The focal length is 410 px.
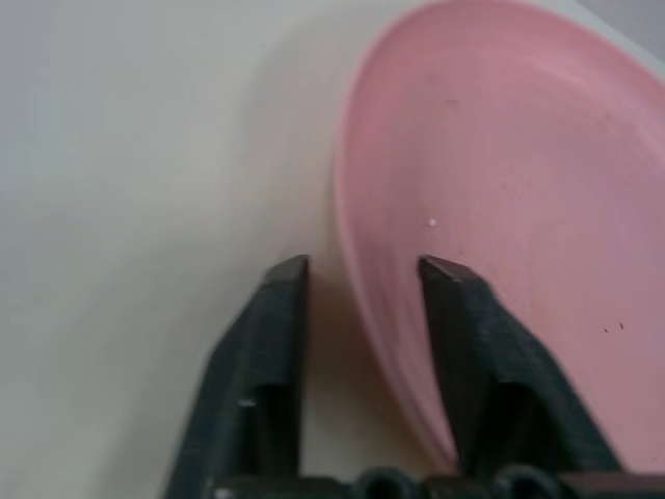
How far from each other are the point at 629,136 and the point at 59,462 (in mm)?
238

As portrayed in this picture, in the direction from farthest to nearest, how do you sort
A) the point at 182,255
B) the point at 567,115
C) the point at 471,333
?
1. the point at 567,115
2. the point at 182,255
3. the point at 471,333

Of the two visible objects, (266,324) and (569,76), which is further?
(569,76)

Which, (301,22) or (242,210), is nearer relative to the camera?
(242,210)

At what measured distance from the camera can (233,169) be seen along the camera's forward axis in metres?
0.115

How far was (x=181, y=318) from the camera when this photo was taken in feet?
0.306

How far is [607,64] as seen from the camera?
183mm

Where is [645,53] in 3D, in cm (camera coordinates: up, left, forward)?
(12.1, -19.2, 24.4)

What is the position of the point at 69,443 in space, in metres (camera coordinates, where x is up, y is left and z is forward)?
(-0.038, 0.052, 0.079)

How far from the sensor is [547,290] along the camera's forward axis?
132 mm

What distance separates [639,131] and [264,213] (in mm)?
183

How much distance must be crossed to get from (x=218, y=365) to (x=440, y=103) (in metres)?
0.116

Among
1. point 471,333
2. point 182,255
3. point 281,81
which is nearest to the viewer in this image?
point 471,333

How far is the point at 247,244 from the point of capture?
0.107 meters

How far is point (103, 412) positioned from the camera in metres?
0.082

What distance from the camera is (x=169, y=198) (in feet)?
0.349

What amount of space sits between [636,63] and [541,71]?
49mm

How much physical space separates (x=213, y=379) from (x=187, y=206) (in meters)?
0.054

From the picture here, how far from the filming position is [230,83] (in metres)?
0.127

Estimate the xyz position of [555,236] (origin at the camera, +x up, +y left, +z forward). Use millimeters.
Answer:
(5, -79, 143)

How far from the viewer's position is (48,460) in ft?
0.254

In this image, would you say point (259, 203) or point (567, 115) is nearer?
point (259, 203)
